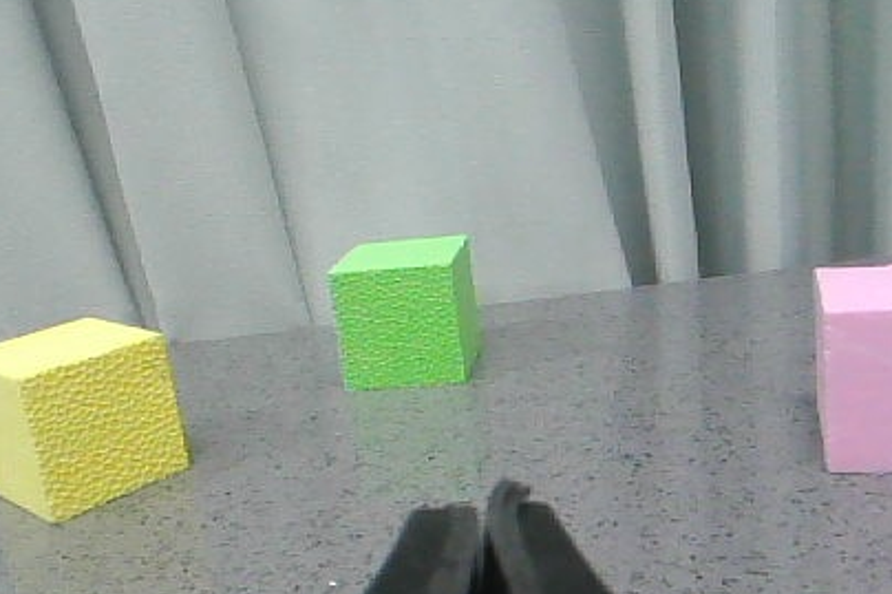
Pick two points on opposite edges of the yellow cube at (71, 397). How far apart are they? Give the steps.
True size ≈ 7.7 cm
Edge pixels: (53, 328), (99, 501)
Size in the image = √((99 - 53)² + (501 - 328)²) = 179 px
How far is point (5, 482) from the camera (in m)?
0.440
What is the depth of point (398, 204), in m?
0.646
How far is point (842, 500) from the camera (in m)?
0.363
